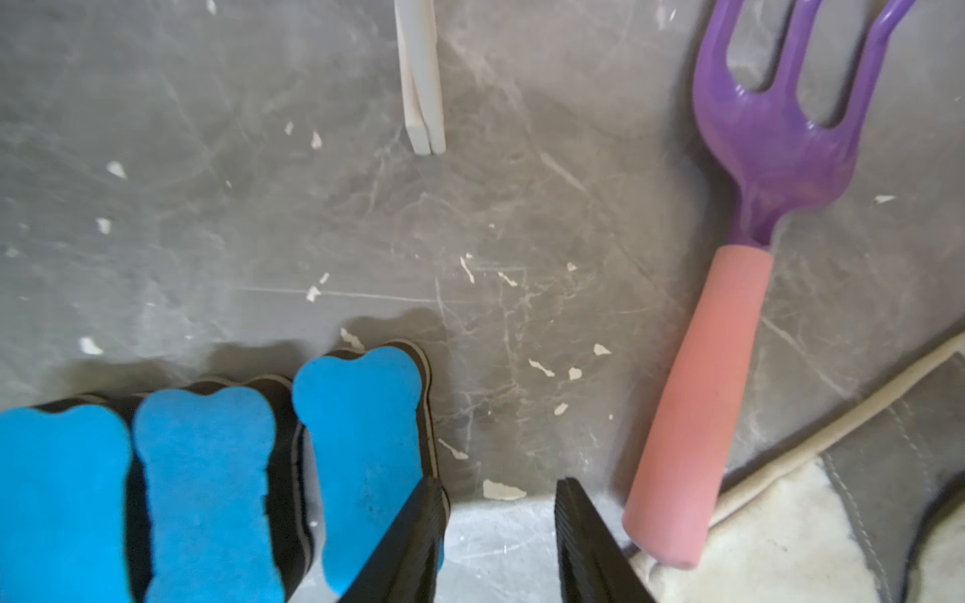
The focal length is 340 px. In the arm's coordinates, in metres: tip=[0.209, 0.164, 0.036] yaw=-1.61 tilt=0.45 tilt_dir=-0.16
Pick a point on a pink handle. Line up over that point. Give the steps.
Pink handle: pixel (678, 478)
Spot straight below the gripper: (489, 446)
Error right in the picture ≈ 0.063 m
Error up in the picture ≈ -0.005 m
Picture right, in the arm's axes = (cos(yaw), sin(yaw)) = (cos(-1.61), sin(-1.61)) = (-0.039, -0.999)
Picture up, in the arm's axes = (-sin(yaw), cos(yaw)) = (0.999, -0.039)
Move = error right * picture right + error up * picture up = 0.063 * (-0.039, -0.999) + (-0.005) * (0.999, -0.039) = (-0.007, -0.063) m
New position = tip + move = (0.209, 0.164) + (-0.007, -0.063) = (0.202, 0.101) m
Distance to move = sqrt((-0.007)^2 + (-0.063)^2) = 0.063 m
Lined up already (within 0.02 m)? 0.063 >= 0.02, so no
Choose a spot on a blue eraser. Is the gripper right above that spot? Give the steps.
Blue eraser: pixel (360, 398)
Spot straight below the gripper: (489, 446)
Error right in the picture ≈ -0.041 m
Error up in the picture ≈ 0.023 m
Picture right, in the arm's axes = (cos(yaw), sin(yaw)) = (cos(-1.61), sin(-1.61)) = (-0.039, -0.999)
Picture up, in the arm's axes = (-sin(yaw), cos(yaw)) = (0.999, -0.039)
Move = error right * picture right + error up * picture up = -0.041 * (-0.039, -0.999) + 0.023 * (0.999, -0.039) = (0.025, 0.040) m
New position = tip + move = (0.209, 0.164) + (0.025, 0.040) = (0.234, 0.204) m
Distance to move = sqrt(0.025^2 + 0.040^2) = 0.047 m
Lined up (within 0.02 m)? 0.047 >= 0.02, so no
